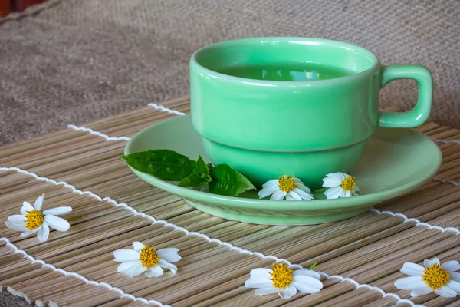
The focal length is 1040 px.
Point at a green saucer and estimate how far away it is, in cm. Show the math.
Location: (373, 177)
Edges: (134, 170), (431, 177)
Size in the image = sqrt((431 - 134)^2 + (177 - 170)^2) = 297 px
Real size: about 14.1 cm
Depth = focal length * real size / size in the image = 1040 * 14.1 / 297 = 49.4 cm
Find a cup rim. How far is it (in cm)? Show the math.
Location: (284, 39)
Edges: (190, 62), (379, 59)
Size in the image = sqrt((379 - 190)^2 + (62 - 59)^2) = 189 px
Real size: about 8.9 cm
Depth = focal length * real size / size in the image = 1040 * 8.9 / 189 = 49.0 cm
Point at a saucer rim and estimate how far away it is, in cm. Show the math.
Location: (285, 203)
Edges: (129, 166), (428, 180)
Size in the image = sqrt((428 - 129)^2 + (180 - 166)^2) = 299 px
Real size: about 12.8 cm
Depth = focal length * real size / size in the image = 1040 * 12.8 / 299 = 44.5 cm
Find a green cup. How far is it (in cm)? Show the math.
Location: (294, 107)
Edges: (192, 107), (429, 102)
Size in the image = sqrt((429 - 192)^2 + (107 - 102)^2) = 237 px
Real size: about 10.8 cm
Depth = focal length * real size / size in the image = 1040 * 10.8 / 237 = 47.4 cm
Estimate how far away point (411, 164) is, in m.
0.50
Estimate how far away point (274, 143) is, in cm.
47.0
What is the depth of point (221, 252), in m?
0.45
